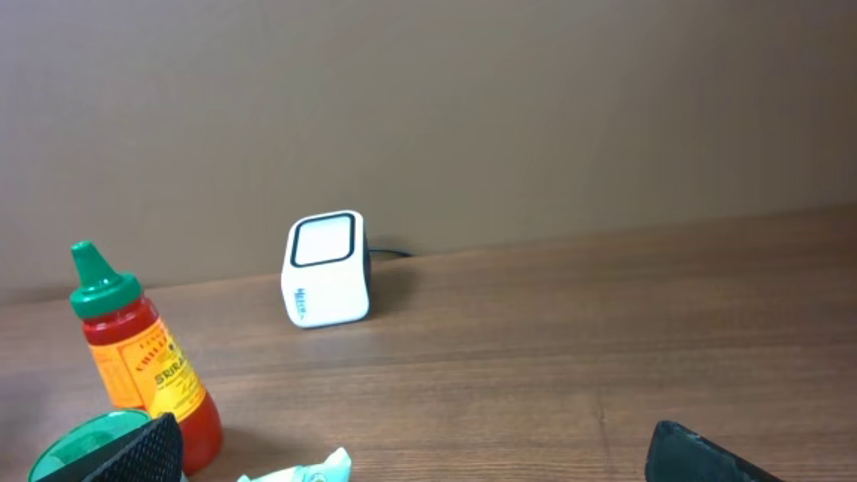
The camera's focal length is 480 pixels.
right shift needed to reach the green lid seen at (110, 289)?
No
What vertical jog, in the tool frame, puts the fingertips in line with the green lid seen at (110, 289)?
0.068 meters down
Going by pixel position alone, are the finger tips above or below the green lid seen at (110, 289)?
Below
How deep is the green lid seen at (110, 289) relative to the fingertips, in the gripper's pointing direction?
0.197 meters
